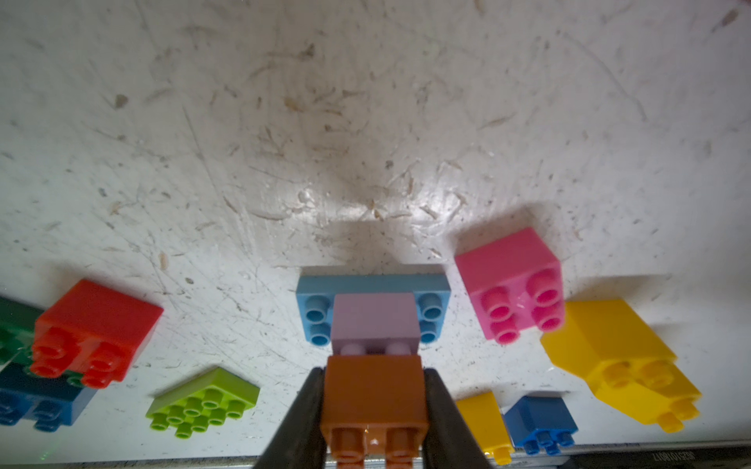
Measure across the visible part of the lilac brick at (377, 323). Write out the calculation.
Actual size ≈ 3.1 cm
Edges: (331, 323), (419, 323)
Size in the image = 419 − 331 = 88 px
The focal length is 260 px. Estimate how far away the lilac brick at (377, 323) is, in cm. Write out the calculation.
Depth = focal length × actual size ÷ size in the image = 260 × 3.1 ÷ 88 = 9.2 cm
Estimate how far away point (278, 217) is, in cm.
9.3
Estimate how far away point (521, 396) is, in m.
0.181
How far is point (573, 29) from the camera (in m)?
0.065
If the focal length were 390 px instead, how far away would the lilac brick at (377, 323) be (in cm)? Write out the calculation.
Depth = focal length × actual size ÷ size in the image = 390 × 3.1 ÷ 88 = 13.7 cm
